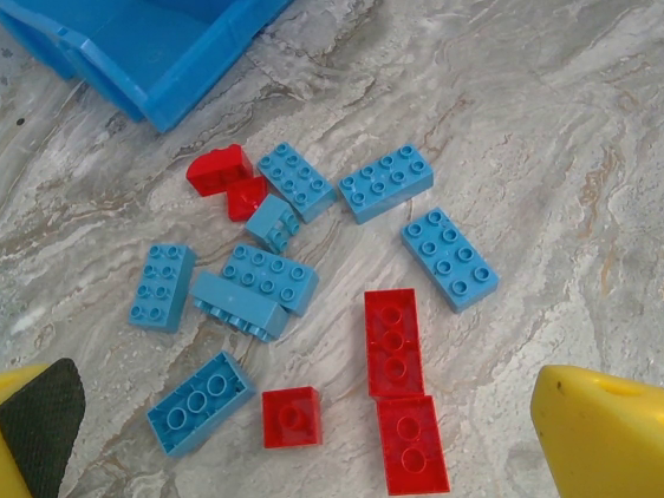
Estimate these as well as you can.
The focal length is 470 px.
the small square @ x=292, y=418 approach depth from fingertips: 12.8cm
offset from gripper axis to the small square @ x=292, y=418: left by 0.4cm and down by 15.5cm
